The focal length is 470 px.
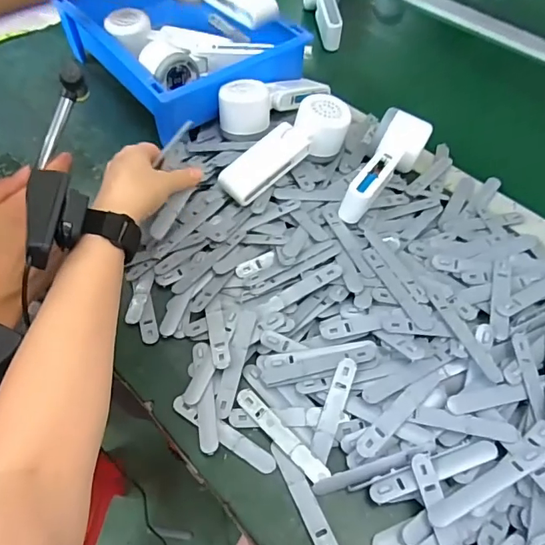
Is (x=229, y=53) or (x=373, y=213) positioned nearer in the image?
(x=373, y=213)

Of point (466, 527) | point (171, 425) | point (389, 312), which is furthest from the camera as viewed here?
point (389, 312)

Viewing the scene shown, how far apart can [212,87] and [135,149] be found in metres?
0.16

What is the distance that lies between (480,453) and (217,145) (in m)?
0.42

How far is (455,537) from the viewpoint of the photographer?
327 mm

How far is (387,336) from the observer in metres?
0.40

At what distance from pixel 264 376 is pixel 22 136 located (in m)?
0.46

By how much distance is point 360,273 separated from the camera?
440mm

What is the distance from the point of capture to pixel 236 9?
59.6cm

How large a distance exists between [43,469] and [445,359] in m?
0.31

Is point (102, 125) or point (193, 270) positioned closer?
point (193, 270)

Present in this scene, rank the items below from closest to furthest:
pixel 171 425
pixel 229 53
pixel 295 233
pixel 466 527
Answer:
1. pixel 466 527
2. pixel 171 425
3. pixel 295 233
4. pixel 229 53

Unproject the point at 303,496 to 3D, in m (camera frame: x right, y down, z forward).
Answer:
(0.023, 0.166, 0.346)

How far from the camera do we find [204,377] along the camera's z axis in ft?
1.29

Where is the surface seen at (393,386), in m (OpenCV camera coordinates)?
(0.096, 0.090, 0.378)

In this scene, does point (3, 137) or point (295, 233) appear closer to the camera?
point (295, 233)

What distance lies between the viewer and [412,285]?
0.43 metres

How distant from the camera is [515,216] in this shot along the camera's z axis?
534 millimetres

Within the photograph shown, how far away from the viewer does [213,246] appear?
47.1cm

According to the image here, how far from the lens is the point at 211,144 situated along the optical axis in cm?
57.5

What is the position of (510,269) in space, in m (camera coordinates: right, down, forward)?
(0.220, -0.002, 0.454)

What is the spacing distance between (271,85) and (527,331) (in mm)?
405

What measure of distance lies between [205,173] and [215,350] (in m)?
0.22
